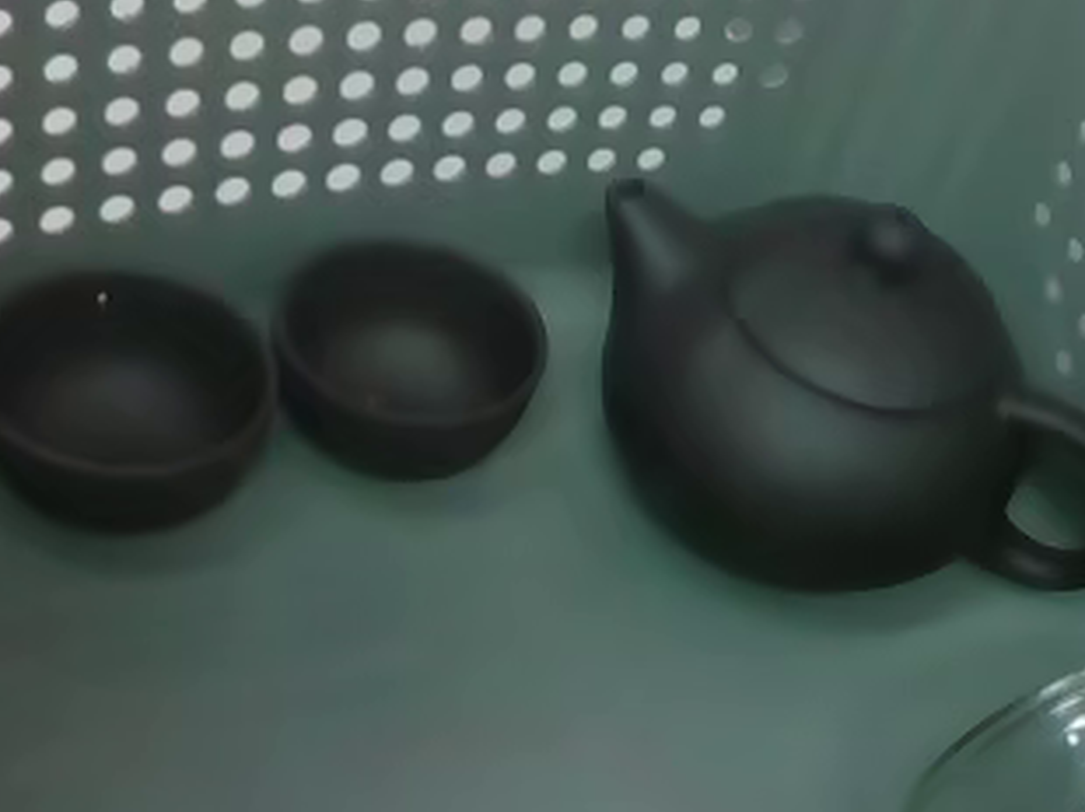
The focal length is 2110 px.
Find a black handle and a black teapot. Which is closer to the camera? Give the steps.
Black handle: pixel (1013, 554), depth ≈ 40.8 cm
Black teapot: pixel (827, 418), depth ≈ 37.0 cm
Compare the depths: 37.0 < 40.8
Closer to the camera: black teapot
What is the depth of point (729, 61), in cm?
39.7
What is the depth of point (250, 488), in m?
0.373
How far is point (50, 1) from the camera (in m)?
0.322
